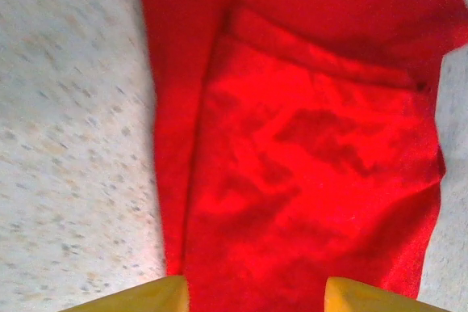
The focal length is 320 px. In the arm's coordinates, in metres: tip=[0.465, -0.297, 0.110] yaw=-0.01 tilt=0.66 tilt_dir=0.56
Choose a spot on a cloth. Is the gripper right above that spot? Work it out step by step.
Cloth: pixel (298, 162)
Spot straight below the gripper: (166, 224)
Offset right in the picture ~ 0.078 m
Offset up in the picture ~ 0.030 m
Picture right, in the arm's axes = (cos(yaw), sin(yaw)) = (cos(-0.01), sin(-0.01)) = (1.000, -0.010)
Picture up, in the arm's axes = (-sin(yaw), cos(yaw)) = (0.010, 1.000)
Move = offset right * picture right + offset up * picture up = 0.078 * (1.000, -0.010) + 0.030 * (0.010, 1.000) = (0.078, 0.029) m
New position = tip + move = (0.465, -0.297) + (0.078, 0.029) = (0.543, -0.268) m
Distance to move = sqrt(0.078**2 + 0.029**2) = 0.083 m
Lined up (within 0.02 m)? 0.083 >= 0.02, so no
